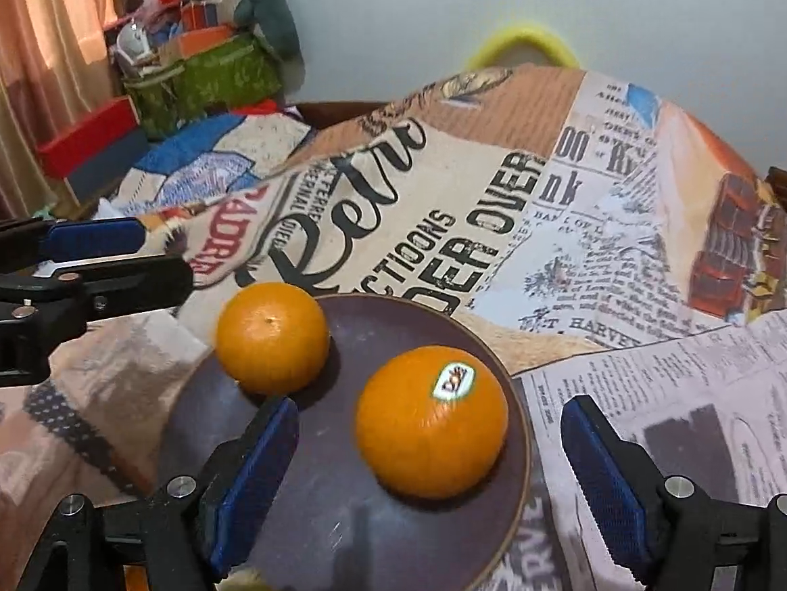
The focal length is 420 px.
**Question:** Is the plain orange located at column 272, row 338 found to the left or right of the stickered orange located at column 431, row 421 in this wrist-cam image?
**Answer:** left

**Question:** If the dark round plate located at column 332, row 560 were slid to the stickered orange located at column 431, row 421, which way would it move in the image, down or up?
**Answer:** up

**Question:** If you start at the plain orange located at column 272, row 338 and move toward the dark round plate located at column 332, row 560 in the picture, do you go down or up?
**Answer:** down

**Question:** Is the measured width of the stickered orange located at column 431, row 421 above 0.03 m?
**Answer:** Yes

